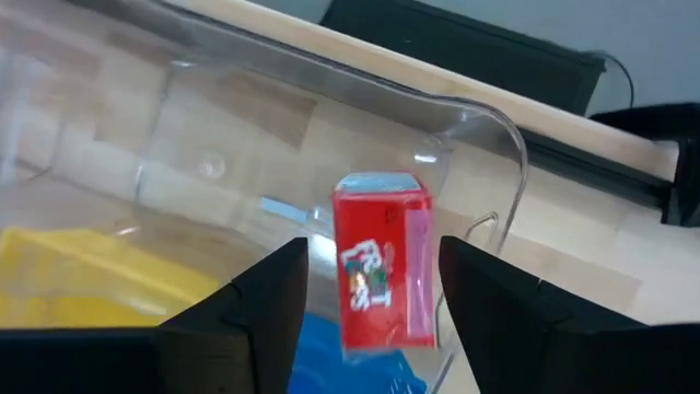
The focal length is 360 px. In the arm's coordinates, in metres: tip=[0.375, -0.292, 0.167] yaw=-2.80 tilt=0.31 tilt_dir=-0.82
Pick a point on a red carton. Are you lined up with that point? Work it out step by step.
Red carton: at (380, 198)
Going straight down, the gripper lands at: (384, 236)
Gap right in the picture ~ -0.002 m
Gap up in the picture ~ 0.016 m
Picture right, in the arm's axes = (cos(yaw), sin(yaw)) = (cos(-2.80), sin(-2.80)) = (-0.942, -0.335)
Picture up, in the arm's axes = (-sin(yaw), cos(yaw)) = (0.335, -0.942)
Move = gap right * picture right + gap up * picture up = -0.002 * (-0.942, -0.335) + 0.016 * (0.335, -0.942) = (0.007, -0.014) m
Target = tip + move = (0.375, -0.292) + (0.007, -0.014) = (0.382, -0.306) m
Distance to move = sqrt(0.007**2 + (-0.014)**2) = 0.016 m
Lined up (within 0.02 m)? 0.016 < 0.02, so yes
